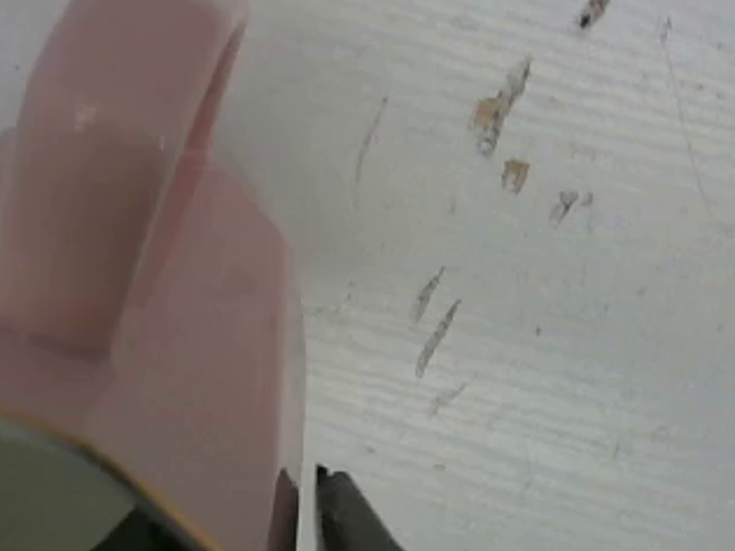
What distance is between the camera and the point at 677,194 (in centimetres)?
21.4

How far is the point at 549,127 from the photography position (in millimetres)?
208

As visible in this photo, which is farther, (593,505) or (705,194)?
(593,505)

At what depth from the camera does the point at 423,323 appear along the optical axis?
21.8cm

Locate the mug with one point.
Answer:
[148,311]

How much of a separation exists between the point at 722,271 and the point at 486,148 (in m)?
0.064

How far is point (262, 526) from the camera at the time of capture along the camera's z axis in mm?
109

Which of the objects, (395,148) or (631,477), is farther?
(631,477)

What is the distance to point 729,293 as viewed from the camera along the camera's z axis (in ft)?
0.726

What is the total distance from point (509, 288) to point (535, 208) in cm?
1.9

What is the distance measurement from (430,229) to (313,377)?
0.147ft

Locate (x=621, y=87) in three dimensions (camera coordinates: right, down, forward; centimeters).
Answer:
(5.5, -4.0, 20.7)

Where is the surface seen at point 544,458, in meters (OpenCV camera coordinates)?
(0.045, 0.047, 0.230)

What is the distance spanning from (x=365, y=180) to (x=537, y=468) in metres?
0.086

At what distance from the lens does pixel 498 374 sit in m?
0.223

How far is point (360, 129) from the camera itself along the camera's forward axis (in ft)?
0.672

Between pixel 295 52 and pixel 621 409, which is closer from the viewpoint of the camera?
pixel 295 52

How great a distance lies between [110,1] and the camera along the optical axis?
18.9cm
